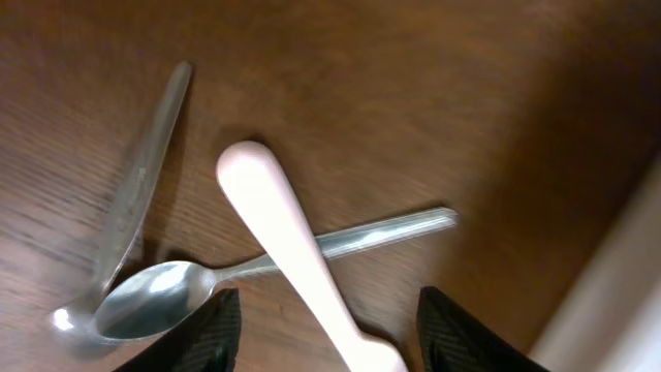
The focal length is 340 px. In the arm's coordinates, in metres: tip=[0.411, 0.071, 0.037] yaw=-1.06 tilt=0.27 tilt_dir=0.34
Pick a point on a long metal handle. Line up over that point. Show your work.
Long metal handle: at (352, 241)
Where the gripper would land: (324, 248)
Error right in the picture ~ 0.012 m
Error up in the picture ~ 0.003 m
Picture right, in the arm's axes = (cos(yaw), sin(yaw)) = (cos(-1.06), sin(-1.06)) = (0.489, -0.872)
Picture up, in the arm's axes = (-sin(yaw), cos(yaw)) = (0.872, 0.489)
Move = error right * picture right + error up * picture up = 0.012 * (0.489, -0.872) + 0.003 * (0.872, 0.489) = (0.008, -0.009) m
Target = tip + move = (0.411, 0.071) + (0.008, -0.009) = (0.419, 0.062) m
Distance to move = sqrt(0.008**2 + (-0.009)**2) = 0.012 m
Lined up before moving (within 0.02 m)? 0.012 < 0.02, so yes
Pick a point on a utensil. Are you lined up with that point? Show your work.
Utensil: at (69, 318)
Where the gripper would land: (324, 248)
Error right in the picture ~ -0.107 m
Error up in the picture ~ -0.031 m
Picture right, in the arm's axes = (cos(yaw), sin(yaw)) = (cos(-1.06), sin(-1.06)) = (0.489, -0.872)
Picture up, in the arm's axes = (-sin(yaw), cos(yaw)) = (0.872, 0.489)
Move = error right * picture right + error up * picture up = -0.107 * (0.489, -0.872) + (-0.031) * (0.872, 0.489) = (-0.079, 0.078) m
Target = tip + move = (0.411, 0.071) + (-0.079, 0.078) = (0.332, 0.149) m
Distance to move = sqrt((-0.079)**2 + 0.078**2) = 0.111 m
Lined up (within 0.02 m)? 0.111 >= 0.02, so no
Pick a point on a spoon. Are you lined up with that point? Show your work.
Spoon: at (253, 182)
Where the gripper would land: (324, 248)
Error right in the picture ~ -0.027 m
Error up in the picture ~ 0.028 m
Picture right, in the arm's axes = (cos(yaw), sin(yaw)) = (cos(-1.06), sin(-1.06)) = (0.489, -0.872)
Picture up, in the arm's axes = (-sin(yaw), cos(yaw)) = (0.872, 0.489)
Move = error right * picture right + error up * picture up = -0.027 * (0.489, -0.872) + 0.028 * (0.872, 0.489) = (0.011, 0.037) m
Target = tip + move = (0.411, 0.071) + (0.011, 0.037) = (0.422, 0.108) m
Distance to move = sqrt(0.011**2 + 0.037**2) = 0.039 m
Lined up (within 0.02 m)? 0.039 >= 0.02, so no
